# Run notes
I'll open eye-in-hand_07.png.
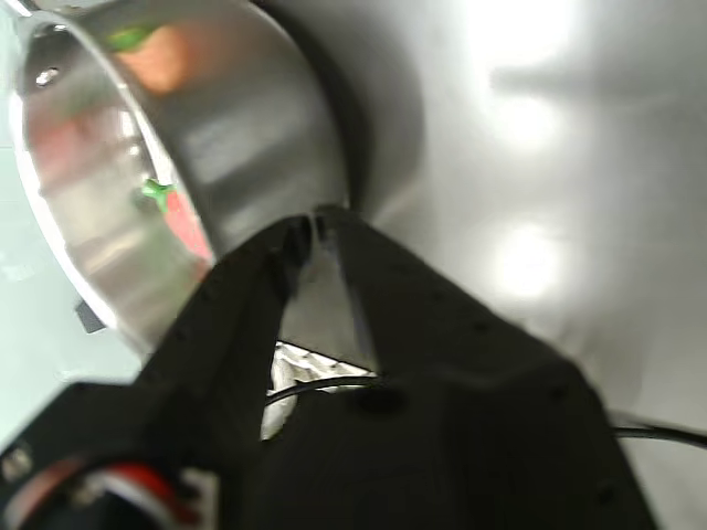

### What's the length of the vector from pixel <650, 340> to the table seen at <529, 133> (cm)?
11.1 cm

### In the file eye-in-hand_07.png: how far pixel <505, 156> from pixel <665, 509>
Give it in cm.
25.7 cm

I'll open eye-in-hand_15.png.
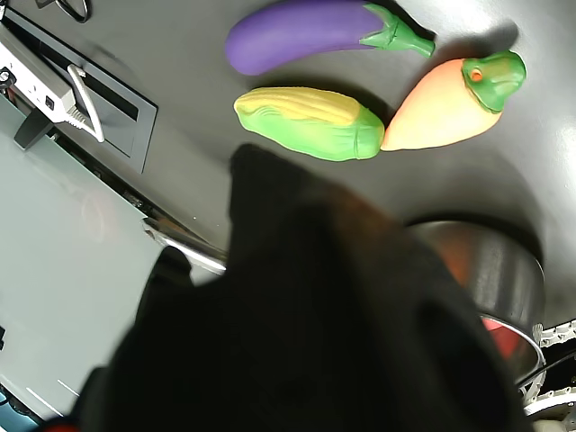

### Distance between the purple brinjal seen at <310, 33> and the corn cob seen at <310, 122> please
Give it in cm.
6.5 cm

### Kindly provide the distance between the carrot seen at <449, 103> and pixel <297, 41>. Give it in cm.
10.1 cm

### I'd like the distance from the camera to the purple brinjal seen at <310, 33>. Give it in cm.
21.6 cm

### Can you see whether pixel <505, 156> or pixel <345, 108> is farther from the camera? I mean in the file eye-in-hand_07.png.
pixel <345, 108>

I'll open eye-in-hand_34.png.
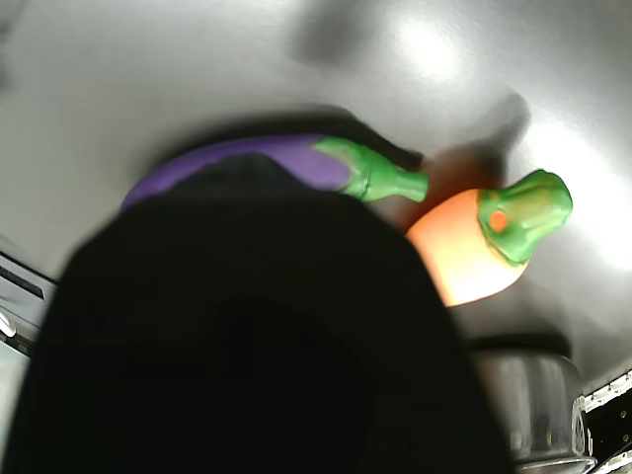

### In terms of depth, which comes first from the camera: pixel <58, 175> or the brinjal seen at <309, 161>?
the brinjal seen at <309, 161>

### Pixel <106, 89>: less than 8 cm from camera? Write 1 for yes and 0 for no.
0

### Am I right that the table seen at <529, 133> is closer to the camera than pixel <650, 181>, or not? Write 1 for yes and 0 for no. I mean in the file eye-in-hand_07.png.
0

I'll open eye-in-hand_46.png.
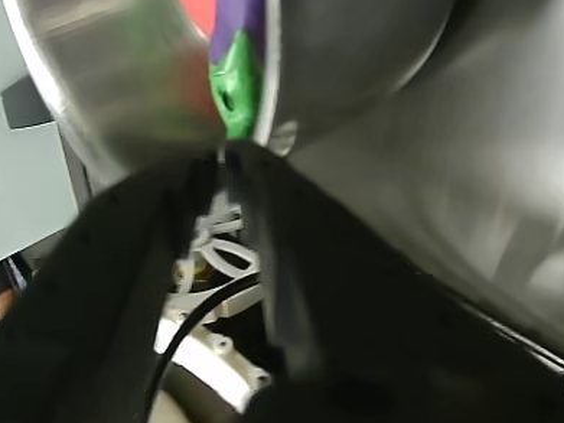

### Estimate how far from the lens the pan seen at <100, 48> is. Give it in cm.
28.7 cm

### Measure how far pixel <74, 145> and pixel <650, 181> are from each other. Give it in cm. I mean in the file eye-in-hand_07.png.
32.8 cm

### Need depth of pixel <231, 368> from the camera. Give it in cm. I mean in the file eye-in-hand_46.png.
25.3 cm

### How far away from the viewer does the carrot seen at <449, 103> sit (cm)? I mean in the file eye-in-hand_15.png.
20.1 cm

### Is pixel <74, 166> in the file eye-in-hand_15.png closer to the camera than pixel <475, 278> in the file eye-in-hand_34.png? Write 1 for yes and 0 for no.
0

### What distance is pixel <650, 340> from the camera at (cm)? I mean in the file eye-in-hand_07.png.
17.7 cm

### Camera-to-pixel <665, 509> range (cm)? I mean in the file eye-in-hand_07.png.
21.3 cm

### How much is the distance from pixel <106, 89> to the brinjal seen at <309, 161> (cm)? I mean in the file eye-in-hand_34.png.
10.1 cm

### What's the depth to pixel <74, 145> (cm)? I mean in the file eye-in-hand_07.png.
27.3 cm

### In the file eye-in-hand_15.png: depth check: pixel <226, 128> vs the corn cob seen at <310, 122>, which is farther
pixel <226, 128>

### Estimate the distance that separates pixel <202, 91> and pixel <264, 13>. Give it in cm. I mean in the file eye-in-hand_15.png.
13.1 cm

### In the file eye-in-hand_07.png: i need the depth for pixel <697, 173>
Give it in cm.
12.7 cm

